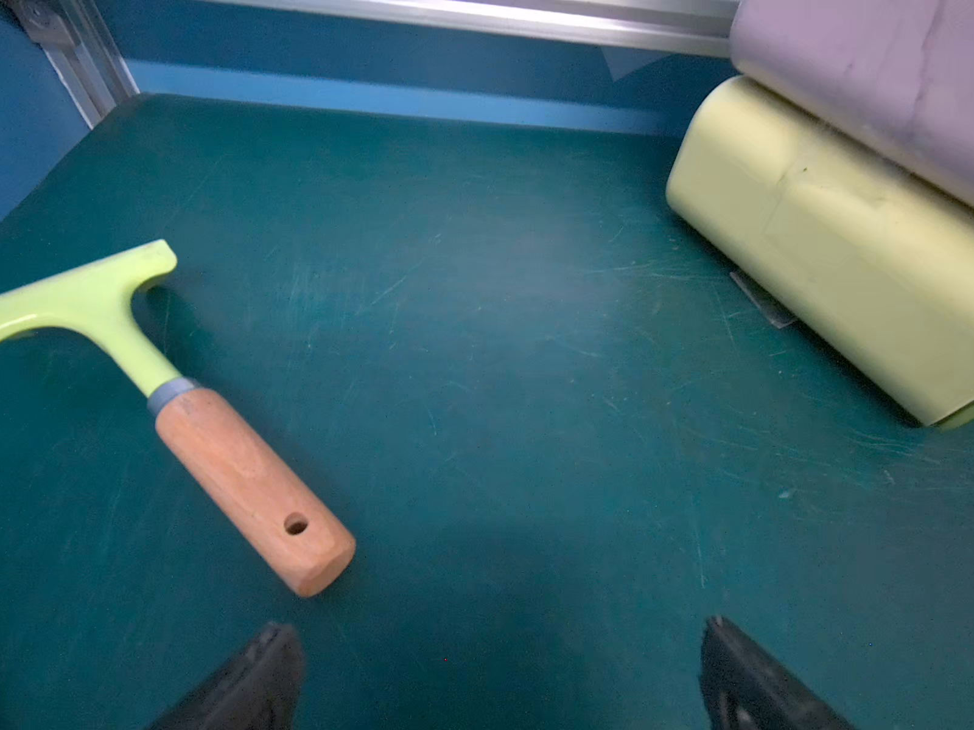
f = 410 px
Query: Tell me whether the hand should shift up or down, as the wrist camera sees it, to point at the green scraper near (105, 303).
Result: up
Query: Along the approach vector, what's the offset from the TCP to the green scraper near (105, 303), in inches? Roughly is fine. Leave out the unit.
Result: 4
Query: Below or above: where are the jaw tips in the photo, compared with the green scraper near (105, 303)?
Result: below
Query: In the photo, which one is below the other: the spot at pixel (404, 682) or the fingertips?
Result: the spot at pixel (404, 682)
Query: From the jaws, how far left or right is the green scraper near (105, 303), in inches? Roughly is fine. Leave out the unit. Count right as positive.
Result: -6
